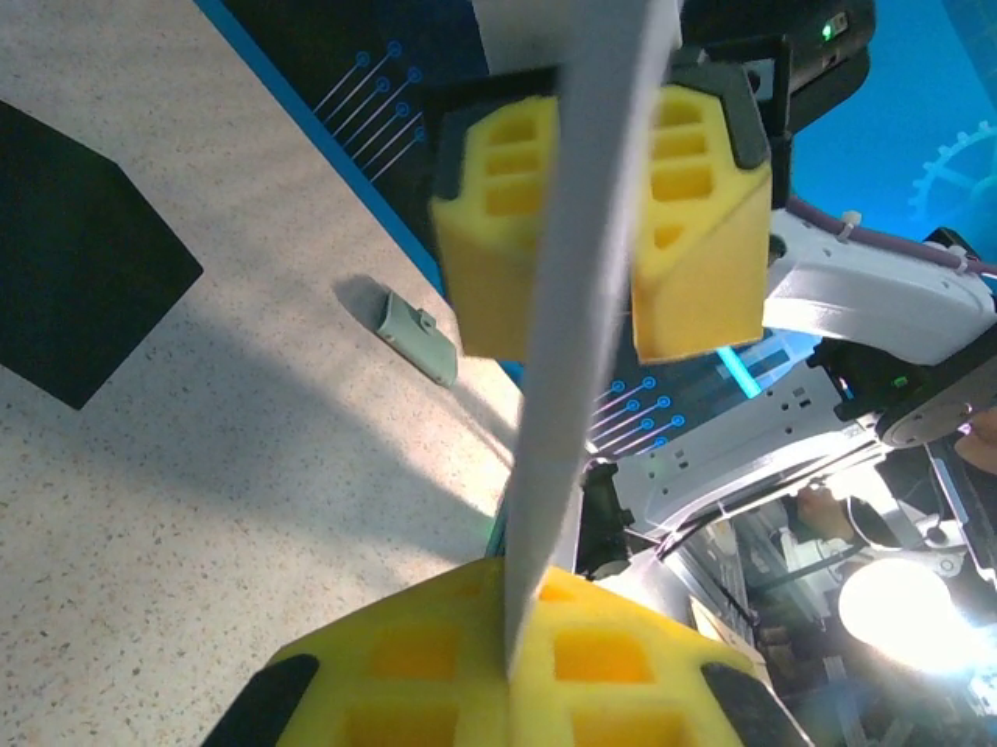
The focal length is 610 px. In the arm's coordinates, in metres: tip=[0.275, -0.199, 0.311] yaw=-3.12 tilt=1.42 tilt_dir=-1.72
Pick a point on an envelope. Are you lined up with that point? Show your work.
Envelope: at (78, 265)
Where the gripper would land if lowered straight down: below the image
Offset right in the image ≈ -0.107 m
Offset up in the image ≈ 0.302 m
Image right, in the arm's axes = (cos(yaw), sin(yaw)) = (cos(-3.12), sin(-3.12)) = (-1.000, -0.022)
Image up, in the arm's axes = (-sin(yaw), cos(yaw)) = (0.022, -1.000)
Move = offset right * image right + offset up * image up = -0.107 * (-1.000, -0.022) + 0.302 * (0.022, -1.000) = (0.114, -0.300) m
Target = tip + move = (0.275, -0.199) + (0.114, -0.300) = (0.389, -0.499) m
Length of the move = sqrt(0.114^2 + (-0.300)^2) = 0.321 m
Lined up (within 0.02 m)? 0.321 >= 0.02, so no
